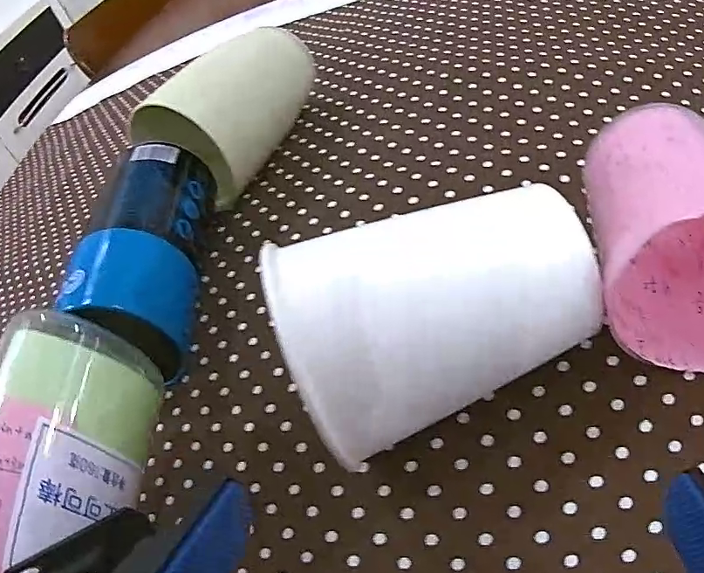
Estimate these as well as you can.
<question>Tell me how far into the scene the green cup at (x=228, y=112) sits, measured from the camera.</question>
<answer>Approx. 258 mm.</answer>
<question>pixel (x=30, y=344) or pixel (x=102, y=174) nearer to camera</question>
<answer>Pixel (x=30, y=344).</answer>
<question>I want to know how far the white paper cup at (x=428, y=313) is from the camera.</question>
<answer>Approx. 134 mm.</answer>
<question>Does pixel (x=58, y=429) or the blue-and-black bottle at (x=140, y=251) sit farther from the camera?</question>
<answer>The blue-and-black bottle at (x=140, y=251).</answer>
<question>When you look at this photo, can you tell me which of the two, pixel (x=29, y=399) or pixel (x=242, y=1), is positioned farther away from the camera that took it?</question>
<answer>Pixel (x=242, y=1).</answer>
